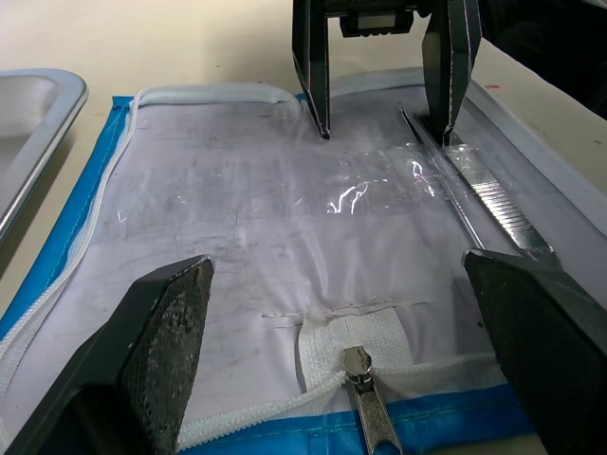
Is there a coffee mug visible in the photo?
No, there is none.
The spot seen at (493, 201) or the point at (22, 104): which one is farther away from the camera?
the point at (22, 104)
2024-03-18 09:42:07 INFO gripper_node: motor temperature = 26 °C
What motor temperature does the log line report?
The log line reports a motor temperature of 26 °C.
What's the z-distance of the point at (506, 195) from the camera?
5.2 inches
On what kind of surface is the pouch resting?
The pouch is resting on a flat, cream-coloured surface.
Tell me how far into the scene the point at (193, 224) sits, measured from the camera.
5.1 inches
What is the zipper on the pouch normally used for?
It is normally used for opening and closing the pouch.
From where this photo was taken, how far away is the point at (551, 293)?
2.7 inches
